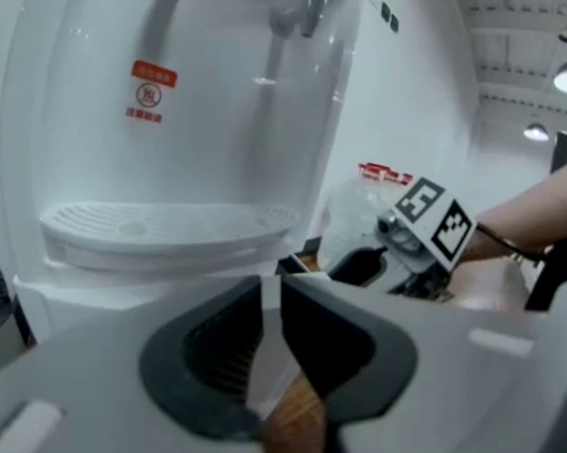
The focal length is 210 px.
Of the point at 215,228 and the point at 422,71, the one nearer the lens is the point at 215,228.
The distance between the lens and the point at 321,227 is 1.061 metres.
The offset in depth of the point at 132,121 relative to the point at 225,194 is -0.084 metres.
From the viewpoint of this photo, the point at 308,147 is 0.223 metres away.
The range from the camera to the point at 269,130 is 0.200 metres.
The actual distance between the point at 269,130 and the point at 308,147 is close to 0.050 metres.
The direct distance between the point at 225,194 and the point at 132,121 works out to 0.109 metres.
